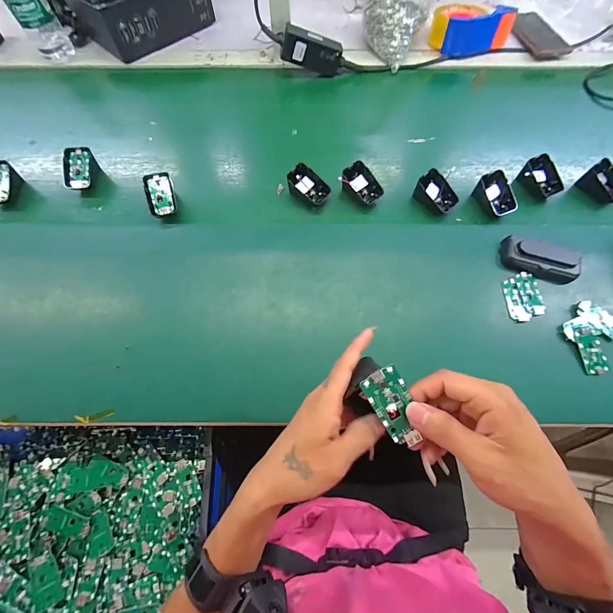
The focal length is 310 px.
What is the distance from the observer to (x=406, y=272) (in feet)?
1.54

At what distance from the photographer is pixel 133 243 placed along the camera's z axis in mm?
486

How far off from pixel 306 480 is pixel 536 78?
3.017 ft

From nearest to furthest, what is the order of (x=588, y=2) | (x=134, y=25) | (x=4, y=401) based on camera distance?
(x=4, y=401)
(x=134, y=25)
(x=588, y=2)

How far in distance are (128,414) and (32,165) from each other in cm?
48.9

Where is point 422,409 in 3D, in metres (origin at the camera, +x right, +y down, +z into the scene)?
(0.088, 0.079, 0.238)

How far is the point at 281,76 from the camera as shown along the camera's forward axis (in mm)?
697

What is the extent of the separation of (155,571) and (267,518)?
1.001ft

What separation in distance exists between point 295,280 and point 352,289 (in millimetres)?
85

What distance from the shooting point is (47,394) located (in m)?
0.41

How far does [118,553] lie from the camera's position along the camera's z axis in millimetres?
449

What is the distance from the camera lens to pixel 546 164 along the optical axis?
1.703 ft

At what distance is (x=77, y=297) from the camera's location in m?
0.45

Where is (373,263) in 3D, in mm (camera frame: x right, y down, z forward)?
(101, -66, 473)

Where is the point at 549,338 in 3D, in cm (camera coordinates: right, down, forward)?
(34.0, 4.4, 43.5)

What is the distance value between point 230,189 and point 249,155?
100mm

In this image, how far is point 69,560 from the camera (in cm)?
44.4

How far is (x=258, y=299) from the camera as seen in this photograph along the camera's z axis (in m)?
0.45

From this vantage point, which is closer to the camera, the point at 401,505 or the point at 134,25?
the point at 401,505

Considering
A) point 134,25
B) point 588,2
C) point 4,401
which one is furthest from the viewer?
point 588,2

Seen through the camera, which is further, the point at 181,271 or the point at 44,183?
the point at 44,183

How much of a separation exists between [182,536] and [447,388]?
0.44 meters

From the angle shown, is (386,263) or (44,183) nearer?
(386,263)
